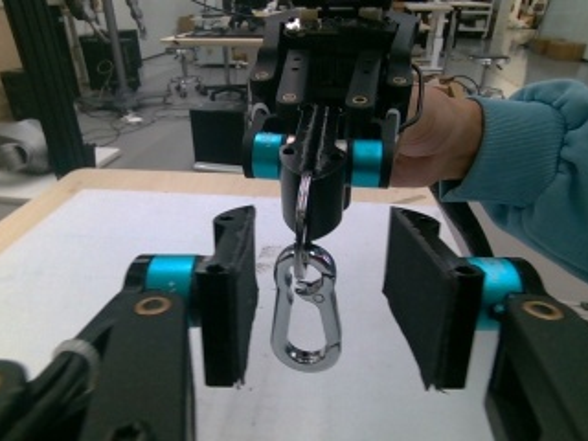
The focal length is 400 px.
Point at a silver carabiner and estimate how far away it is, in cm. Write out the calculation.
Position in the image: (313, 291)
Edges: (276, 308), (337, 308)
Apparent span = 337 - 276 = 61 px
Actual span ≈ 1.9 cm
Depth = focal length × actual span / apparent span = 400 × 1.9 / 61 = 12.5 cm
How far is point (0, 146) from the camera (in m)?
2.018
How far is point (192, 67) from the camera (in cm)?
462.3
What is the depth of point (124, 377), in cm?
5.2
